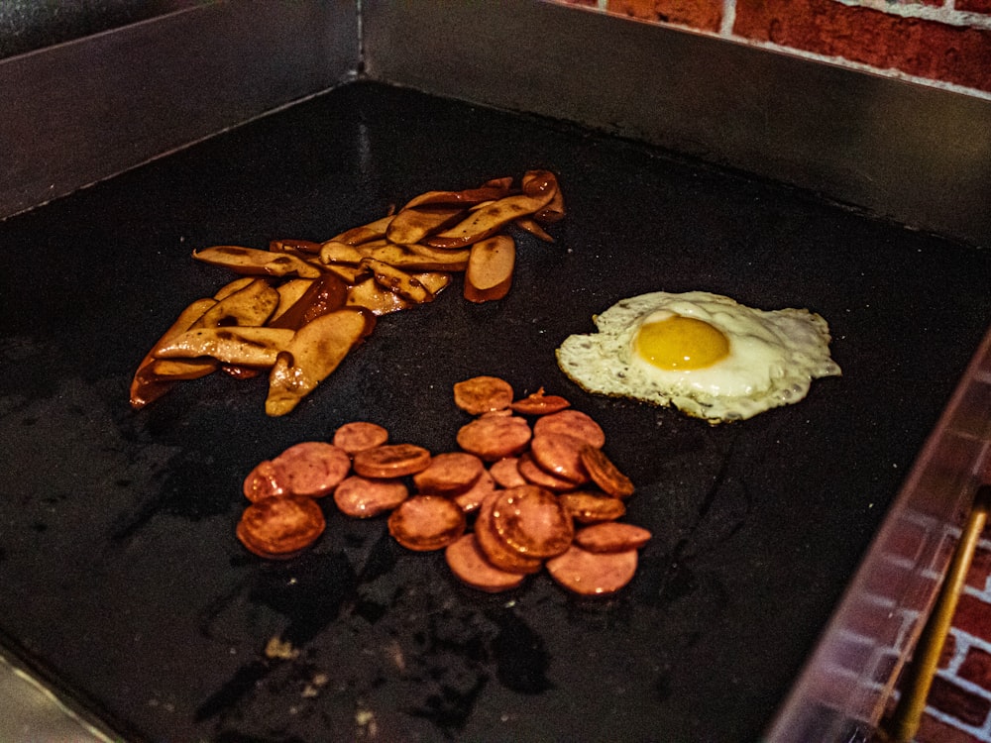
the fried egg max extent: 5 inches
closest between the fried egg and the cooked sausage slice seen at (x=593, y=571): The cooked sausage slice
